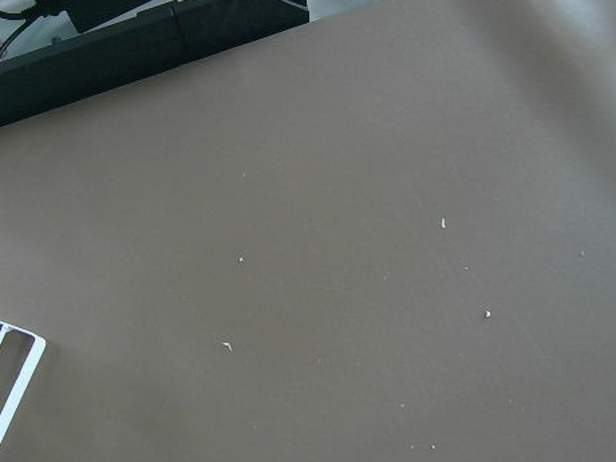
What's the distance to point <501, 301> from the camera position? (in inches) 16.8 in.
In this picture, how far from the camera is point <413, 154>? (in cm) 47.2 cm.
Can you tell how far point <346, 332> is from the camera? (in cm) 42.2 cm.
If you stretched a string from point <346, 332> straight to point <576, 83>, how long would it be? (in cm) 26.4 cm.
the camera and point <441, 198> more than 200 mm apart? Yep.
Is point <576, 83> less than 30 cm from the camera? Nope.
